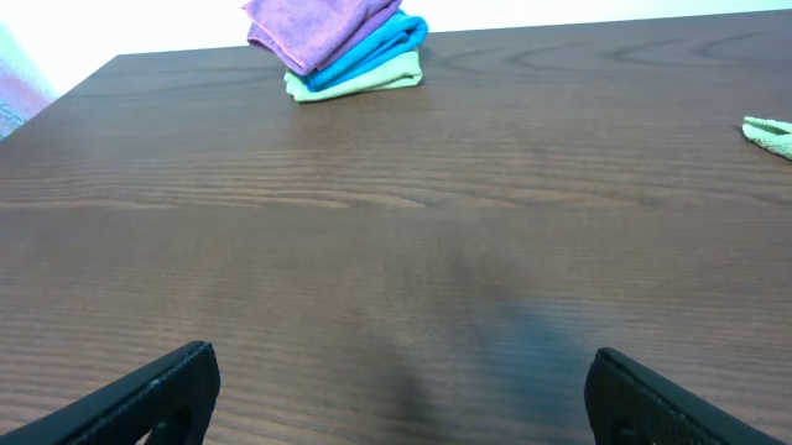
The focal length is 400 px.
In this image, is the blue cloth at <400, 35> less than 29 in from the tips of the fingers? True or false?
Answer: true
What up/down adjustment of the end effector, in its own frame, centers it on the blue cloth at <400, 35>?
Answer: 2.5 in up
